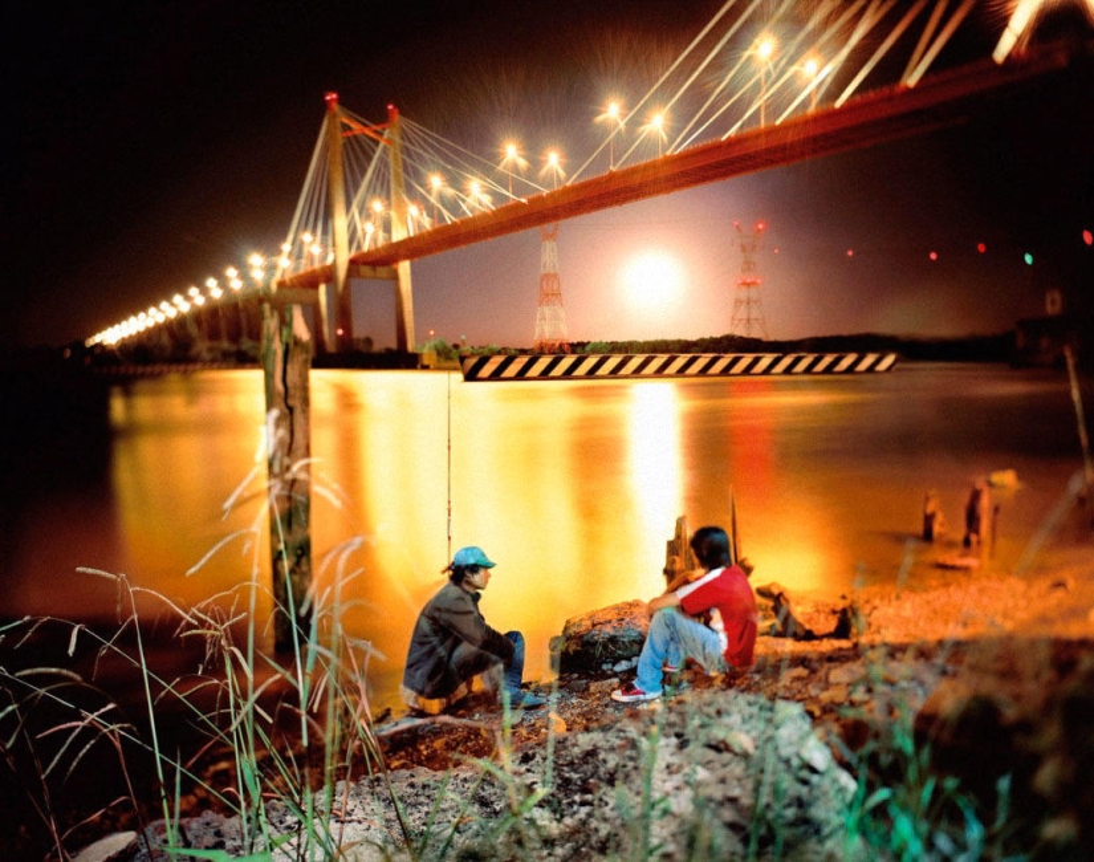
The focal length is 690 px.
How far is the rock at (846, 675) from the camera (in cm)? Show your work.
Edges: (827, 680), (865, 668)
Physical size ~ 13.1 cm
Size in pixels = sqrt((865 - 827)**2 + (680 - 668)**2) = 40 px
Depth = focal length * physical size / size in pixels = 690 * 13.1 / 40 = 226.0 cm
